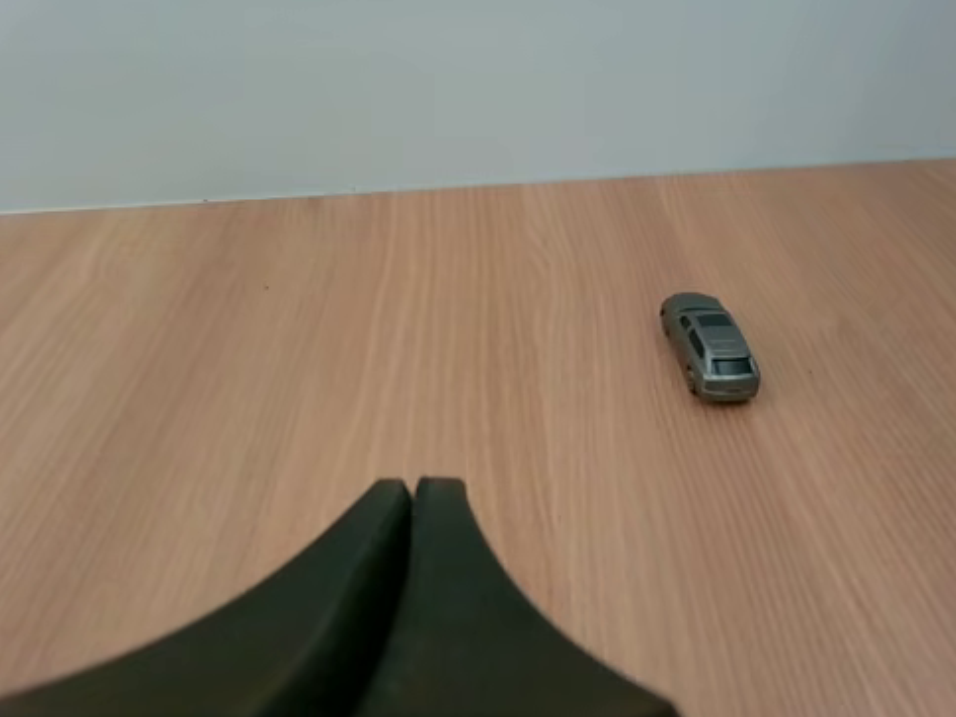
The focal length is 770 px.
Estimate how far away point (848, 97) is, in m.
0.468
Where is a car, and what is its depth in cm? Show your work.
Location: (714, 346)
Edges: (681, 362), (741, 332)
Size in pixels = sqrt((741 - 681)^2 + (362 - 332)^2) = 67 px
True size ≈ 2.8 cm
Distance from the camera = focal length * true size / size in pixels = 770 * 2.8 / 67 = 32.2 cm
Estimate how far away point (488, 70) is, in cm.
44.8
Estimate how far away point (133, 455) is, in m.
0.307
